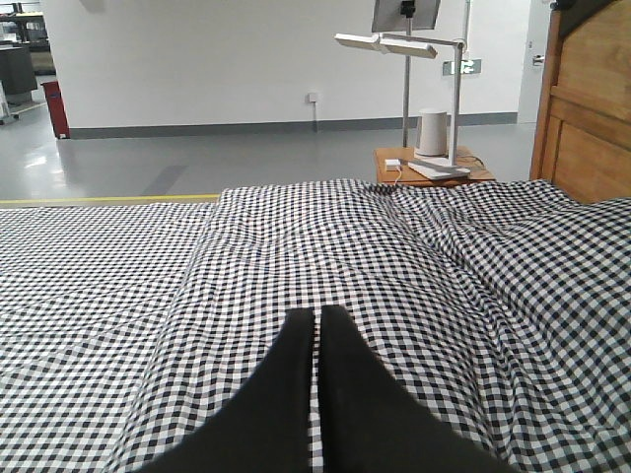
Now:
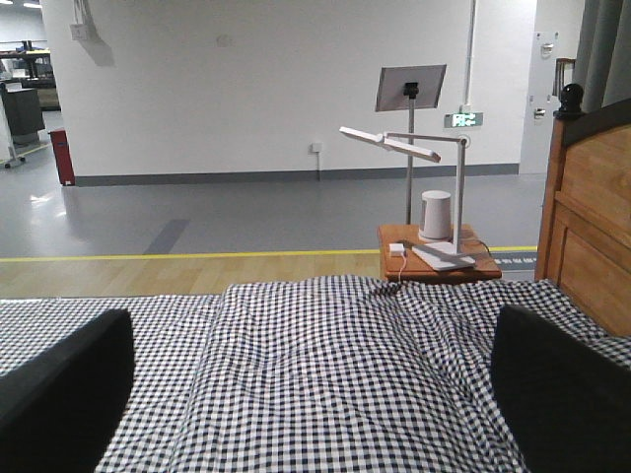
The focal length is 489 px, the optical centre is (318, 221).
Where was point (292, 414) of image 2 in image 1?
[286, 272]
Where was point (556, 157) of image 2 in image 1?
[552, 50]
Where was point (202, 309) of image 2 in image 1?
[198, 212]
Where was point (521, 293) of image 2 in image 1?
[515, 189]
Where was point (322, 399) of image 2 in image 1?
[317, 261]
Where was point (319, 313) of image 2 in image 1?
[314, 204]
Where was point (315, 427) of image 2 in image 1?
[309, 279]
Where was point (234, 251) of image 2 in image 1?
hidden
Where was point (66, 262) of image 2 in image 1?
[63, 203]
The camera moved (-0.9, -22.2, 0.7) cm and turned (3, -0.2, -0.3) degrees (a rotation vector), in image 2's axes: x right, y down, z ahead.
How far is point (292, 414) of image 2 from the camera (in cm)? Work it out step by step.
Same point in image 1: (286, 272)
Lens distortion: small
Corrected for the turn = (286, 272) rotated by (-3, 0.2, 0.3) degrees = (287, 298)
Disparity in y = 298 - 414 = -116 px
Pixels from centre = 298 - 221 = 77 px
Depth = (focal length * move down - pixels from centre * move ahead) / disparity = (489 * (-22.2) - 77 * 0.7) / (-116) = (-10855.8 - 53.9) / (-116) = -10909.7 / (-116) = 94.0 cm
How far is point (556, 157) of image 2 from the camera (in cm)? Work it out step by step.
Same point in image 1: (552, 50)
Lens distortion: small
Corrected for the turn = (552, 50) rotated by (-3, 0.2, 0.3) degrees = (551, 79)
Disparity in y = 79 - 157 = -78 px
Pixels from centre = 79 - 221 = -142 px
Depth = (focal length * move down - pixels from centre * move ahead) / disparity = (489 * (-22.2) - (-142) * 0.7) / (-78) = (-10855.8 - (-99.4)) / (-78) = -10756.4 / (-78) = 137.9 cm
